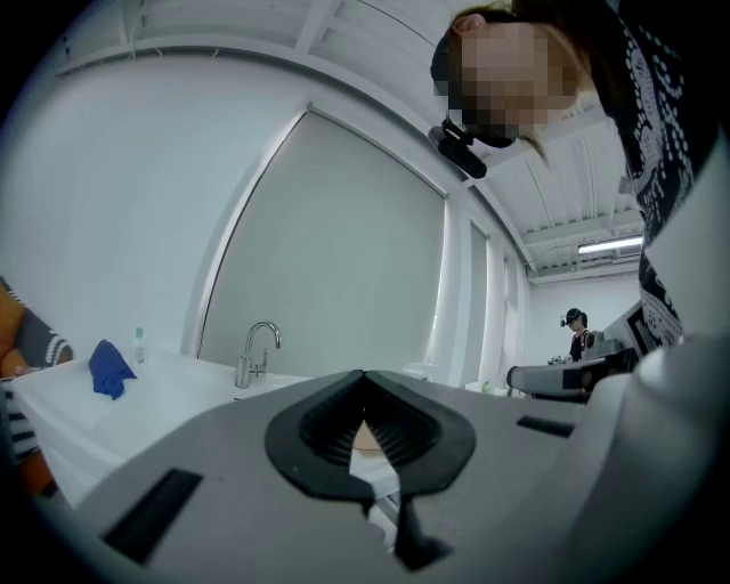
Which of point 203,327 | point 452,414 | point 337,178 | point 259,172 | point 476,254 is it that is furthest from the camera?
point 476,254

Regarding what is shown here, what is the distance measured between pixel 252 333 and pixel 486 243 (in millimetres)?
2927

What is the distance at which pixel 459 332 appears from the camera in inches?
51.83

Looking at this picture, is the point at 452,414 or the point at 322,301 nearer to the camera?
the point at 452,414

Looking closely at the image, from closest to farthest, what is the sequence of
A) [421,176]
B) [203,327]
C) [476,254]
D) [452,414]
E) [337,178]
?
1. [452,414]
2. [203,327]
3. [337,178]
4. [421,176]
5. [476,254]

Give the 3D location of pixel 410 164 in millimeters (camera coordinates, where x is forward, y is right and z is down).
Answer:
(1447, 456, -1235)

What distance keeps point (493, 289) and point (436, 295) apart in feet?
4.12

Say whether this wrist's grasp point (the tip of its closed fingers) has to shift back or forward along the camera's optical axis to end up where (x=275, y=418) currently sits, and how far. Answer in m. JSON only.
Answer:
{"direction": "back", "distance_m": 0.055}

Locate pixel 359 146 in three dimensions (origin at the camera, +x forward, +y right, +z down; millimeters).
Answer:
(1168, -29, -1174)

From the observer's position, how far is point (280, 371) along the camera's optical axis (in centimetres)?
77.5

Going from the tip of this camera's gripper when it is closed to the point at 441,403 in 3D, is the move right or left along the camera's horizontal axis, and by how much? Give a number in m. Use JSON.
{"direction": "right", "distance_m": 0.027}

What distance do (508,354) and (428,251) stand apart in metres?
2.42

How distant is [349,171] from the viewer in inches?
42.91

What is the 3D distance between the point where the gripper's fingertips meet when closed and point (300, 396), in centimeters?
5.3

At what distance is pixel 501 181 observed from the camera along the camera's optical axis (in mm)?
1629

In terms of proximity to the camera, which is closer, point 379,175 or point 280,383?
point 280,383

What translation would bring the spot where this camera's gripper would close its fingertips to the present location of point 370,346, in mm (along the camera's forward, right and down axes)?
(954, 34, 301)

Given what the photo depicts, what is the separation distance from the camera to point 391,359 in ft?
3.76

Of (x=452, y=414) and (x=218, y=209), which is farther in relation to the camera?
(x=218, y=209)

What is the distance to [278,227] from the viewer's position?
2.730 feet

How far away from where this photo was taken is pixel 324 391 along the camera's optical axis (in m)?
0.08

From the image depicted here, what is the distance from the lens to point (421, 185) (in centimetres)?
151.6

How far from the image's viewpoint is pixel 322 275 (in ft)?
3.08

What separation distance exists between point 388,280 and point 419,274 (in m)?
0.33

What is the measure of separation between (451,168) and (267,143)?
5.884 ft

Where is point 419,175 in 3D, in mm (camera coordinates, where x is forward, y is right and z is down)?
(1513, 562, -1168)

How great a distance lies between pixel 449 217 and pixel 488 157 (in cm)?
86.3
